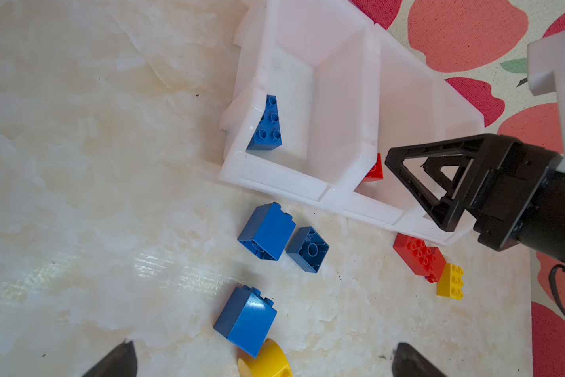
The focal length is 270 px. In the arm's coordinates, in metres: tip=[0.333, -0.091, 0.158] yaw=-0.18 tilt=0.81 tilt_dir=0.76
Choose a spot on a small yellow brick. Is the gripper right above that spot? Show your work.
Small yellow brick: at (449, 282)
Where the gripper would land: (173, 296)
Gap right in the picture ≈ 0.391 m
Gap up in the picture ≈ -0.012 m, after correcting for the viewing angle (in raw pixels, the point is above the landing spot)
Picture right, in the arm's axes = (cos(yaw), sin(yaw)) = (cos(-0.18), sin(-0.18)) = (0.984, -0.179)
Picture up, in the arm's axes = (-sin(yaw), cos(yaw)) = (0.179, 0.984)
Move = gap right · picture right + gap up · picture up = 0.391 · (0.984, -0.179) + (-0.012) · (0.179, 0.984) = (0.383, -0.082) m
Target = tip + move = (0.333, -0.091) + (0.383, -0.082) = (0.716, -0.173) m
Distance to move = √(0.383² + (-0.082)²) = 0.392 m
Lined up (within 0.02 m)? 0.392 ≥ 0.02, so no
